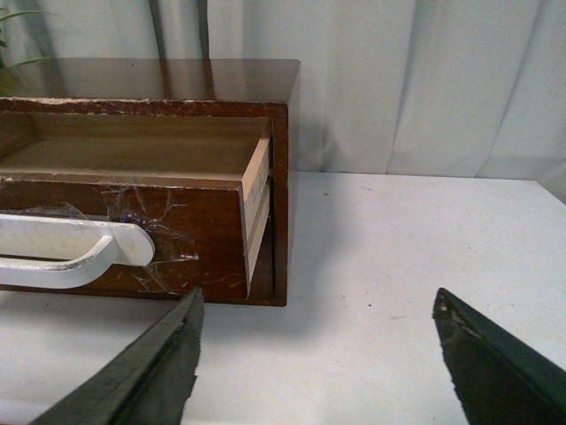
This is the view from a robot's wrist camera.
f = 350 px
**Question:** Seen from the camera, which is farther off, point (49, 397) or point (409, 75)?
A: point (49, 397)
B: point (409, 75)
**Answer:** B

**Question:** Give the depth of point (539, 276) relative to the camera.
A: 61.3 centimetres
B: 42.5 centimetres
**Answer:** B

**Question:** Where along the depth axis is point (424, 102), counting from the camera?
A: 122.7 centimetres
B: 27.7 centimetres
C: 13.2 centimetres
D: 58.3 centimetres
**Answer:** D

